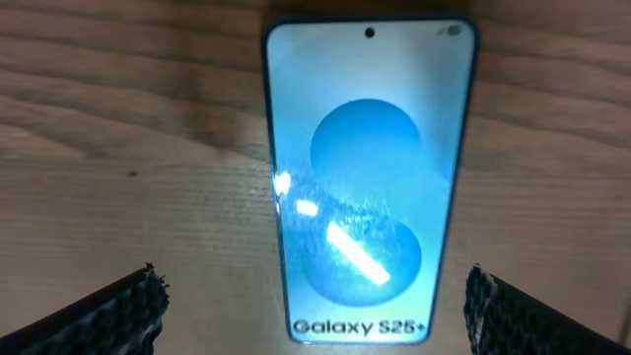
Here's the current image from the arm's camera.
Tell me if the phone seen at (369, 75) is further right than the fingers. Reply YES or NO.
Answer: YES
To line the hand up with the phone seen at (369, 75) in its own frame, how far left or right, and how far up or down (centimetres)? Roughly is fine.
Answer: Move the gripper 2 centimetres to the right and 5 centimetres up.
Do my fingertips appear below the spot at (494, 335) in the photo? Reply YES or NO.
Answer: NO.
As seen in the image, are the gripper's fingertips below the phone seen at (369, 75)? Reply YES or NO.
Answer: YES.
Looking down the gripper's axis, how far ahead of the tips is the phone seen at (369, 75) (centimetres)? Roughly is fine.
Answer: 5 centimetres in the pointing direction.
